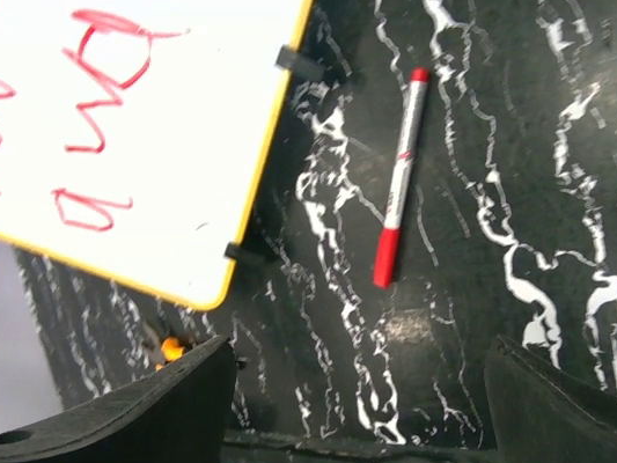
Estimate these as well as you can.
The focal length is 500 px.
<question>Left or right: where is the red marker located at (420, 75) relative to the jaws?</question>
<answer>right</answer>
<question>Left or right: where is the whiteboard located at (80, 110) relative to the jaws?</question>
<answer>left</answer>
<question>How much does the wrist need to advance for the fingertips to be even with the red marker located at (420, 75)? Use cm. A rough figure will do.</question>
<answer>21 cm</answer>
